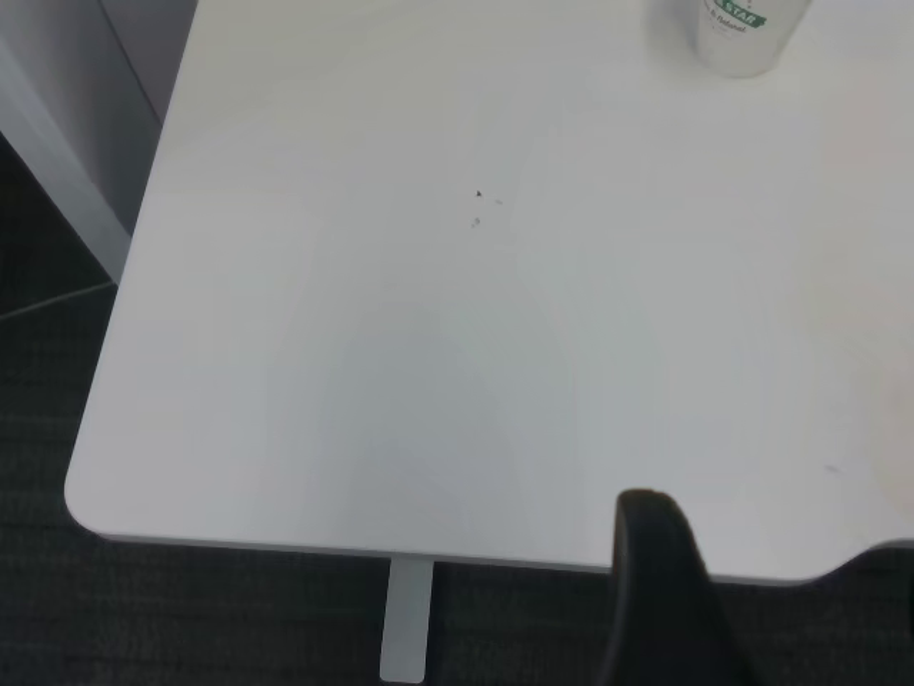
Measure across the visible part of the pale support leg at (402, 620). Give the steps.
Real size ≈ 6.4 cm
Endpoints: (385, 619), (428, 622)
Apparent size = √((428 − 385)² + (622 − 619)²) = 43 px
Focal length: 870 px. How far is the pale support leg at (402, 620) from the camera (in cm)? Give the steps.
Distance from the camera = focal length × real size / apparent size = 870 × 6.4 / 43 = 129.5 cm
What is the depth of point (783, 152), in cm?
58.3
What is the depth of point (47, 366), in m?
1.542
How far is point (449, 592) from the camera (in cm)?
135.3
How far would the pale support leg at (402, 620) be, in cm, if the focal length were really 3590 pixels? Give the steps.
Distance from the camera = focal length × real size / apparent size = 3590 × 6.4 / 43 = 534.3 cm
